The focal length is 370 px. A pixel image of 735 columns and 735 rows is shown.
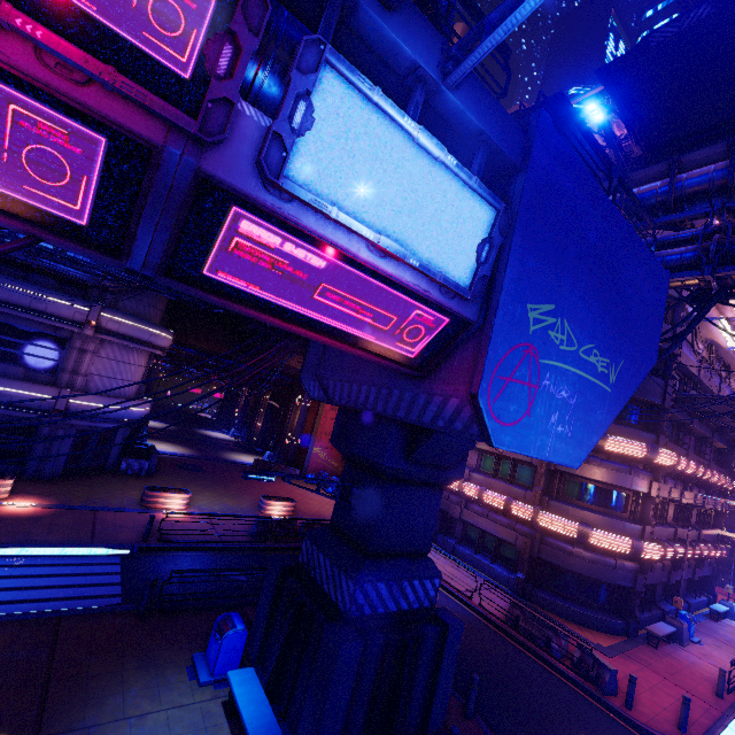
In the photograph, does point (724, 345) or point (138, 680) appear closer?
point (138, 680)

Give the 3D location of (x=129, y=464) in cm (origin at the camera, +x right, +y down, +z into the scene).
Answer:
(-1495, 609, 2306)

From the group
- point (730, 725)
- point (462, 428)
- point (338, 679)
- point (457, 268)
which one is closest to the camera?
point (457, 268)

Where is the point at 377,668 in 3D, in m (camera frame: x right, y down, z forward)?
(0.22, 6.80, 8.29)

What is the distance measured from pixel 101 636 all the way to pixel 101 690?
1.85 m

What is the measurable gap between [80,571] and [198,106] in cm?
1531

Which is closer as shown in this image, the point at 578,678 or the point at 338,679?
the point at 338,679

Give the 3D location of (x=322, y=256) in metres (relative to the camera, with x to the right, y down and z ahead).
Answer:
(-0.61, -1.49, 4.93)

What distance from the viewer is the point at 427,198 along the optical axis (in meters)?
5.09

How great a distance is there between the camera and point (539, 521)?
64.1ft

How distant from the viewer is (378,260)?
16.9ft

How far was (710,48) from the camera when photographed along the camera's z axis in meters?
9.84

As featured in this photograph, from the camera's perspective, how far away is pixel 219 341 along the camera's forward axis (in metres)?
31.1

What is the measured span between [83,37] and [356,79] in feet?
8.37

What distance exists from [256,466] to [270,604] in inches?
975

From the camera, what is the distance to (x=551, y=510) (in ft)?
64.6

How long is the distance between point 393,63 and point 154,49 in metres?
3.41

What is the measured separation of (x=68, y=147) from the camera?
3.51 meters

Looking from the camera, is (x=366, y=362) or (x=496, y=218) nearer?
(x=496, y=218)

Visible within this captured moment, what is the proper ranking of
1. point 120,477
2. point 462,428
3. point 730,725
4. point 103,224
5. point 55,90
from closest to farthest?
point 55,90, point 103,224, point 462,428, point 730,725, point 120,477

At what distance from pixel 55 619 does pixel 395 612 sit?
29.8 feet

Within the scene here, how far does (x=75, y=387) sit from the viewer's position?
19.3 metres

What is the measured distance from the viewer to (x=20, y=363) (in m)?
18.5
